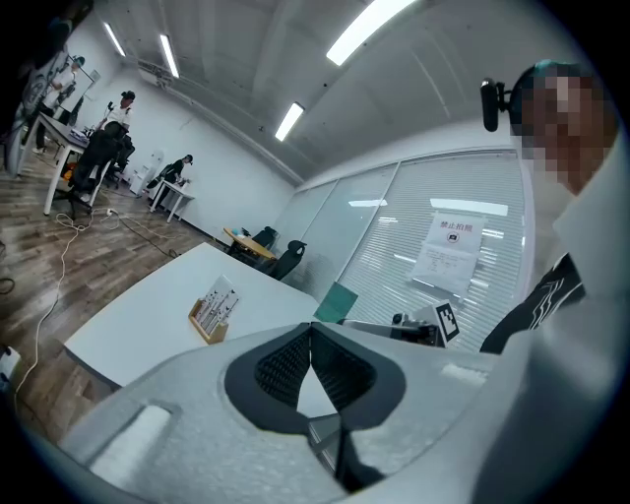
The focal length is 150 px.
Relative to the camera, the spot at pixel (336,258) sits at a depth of 145 centimetres.
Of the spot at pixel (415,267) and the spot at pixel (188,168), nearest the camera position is the spot at pixel (415,267).
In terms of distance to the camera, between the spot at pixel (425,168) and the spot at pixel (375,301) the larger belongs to the spot at pixel (425,168).
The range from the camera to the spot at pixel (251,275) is 92 centimetres.
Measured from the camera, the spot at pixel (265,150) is 339 centimetres away.
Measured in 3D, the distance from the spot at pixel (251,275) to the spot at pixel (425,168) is 168 centimetres.
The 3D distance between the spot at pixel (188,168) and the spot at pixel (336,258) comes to 458 centimetres.
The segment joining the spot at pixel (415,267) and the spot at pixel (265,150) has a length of 420 centimetres.
